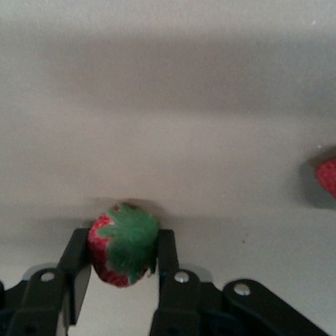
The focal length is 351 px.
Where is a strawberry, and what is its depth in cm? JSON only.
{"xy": [124, 248], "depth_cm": 14.0}
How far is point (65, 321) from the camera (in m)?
0.117
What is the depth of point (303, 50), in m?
0.133
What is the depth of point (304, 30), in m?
0.131
